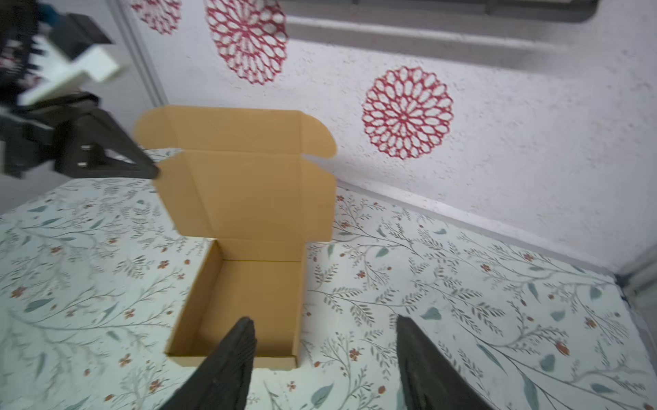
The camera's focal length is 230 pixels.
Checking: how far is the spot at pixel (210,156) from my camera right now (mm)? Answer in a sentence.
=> The distance from the camera to the spot at pixel (210,156) is 281 mm.
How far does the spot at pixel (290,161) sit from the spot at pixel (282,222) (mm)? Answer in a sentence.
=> The spot at pixel (290,161) lies at a distance from the spot at pixel (282,222) of about 101 mm.
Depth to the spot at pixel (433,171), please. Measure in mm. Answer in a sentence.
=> The estimated depth of the spot at pixel (433,171) from the camera is 492 mm.
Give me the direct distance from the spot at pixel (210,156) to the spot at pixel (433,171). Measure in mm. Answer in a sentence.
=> Going straight from the spot at pixel (210,156) to the spot at pixel (433,171) covers 428 mm.
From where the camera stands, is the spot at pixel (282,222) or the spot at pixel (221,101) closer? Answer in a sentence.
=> Between the spot at pixel (282,222) and the spot at pixel (221,101), the one closer to the camera is the spot at pixel (282,222).
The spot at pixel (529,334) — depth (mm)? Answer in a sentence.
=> The z-distance from the camera to the spot at pixel (529,334) is 336 mm.
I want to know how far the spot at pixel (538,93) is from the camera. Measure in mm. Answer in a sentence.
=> From the lens, the spot at pixel (538,93) is about 348 mm away.
